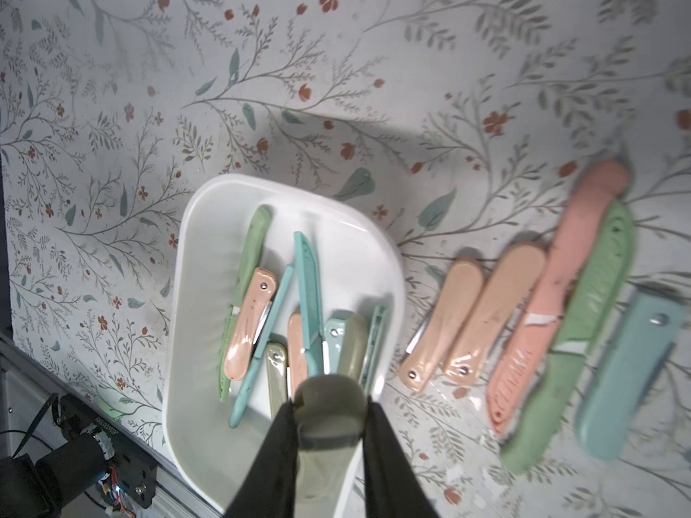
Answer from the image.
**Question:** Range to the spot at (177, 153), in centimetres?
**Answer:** 28.1

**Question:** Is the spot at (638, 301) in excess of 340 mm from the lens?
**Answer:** no

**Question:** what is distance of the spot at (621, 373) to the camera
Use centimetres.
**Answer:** 17.4

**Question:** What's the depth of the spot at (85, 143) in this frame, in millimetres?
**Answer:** 330

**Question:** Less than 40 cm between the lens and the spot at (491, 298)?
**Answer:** yes

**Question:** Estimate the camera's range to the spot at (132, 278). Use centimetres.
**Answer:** 33.1

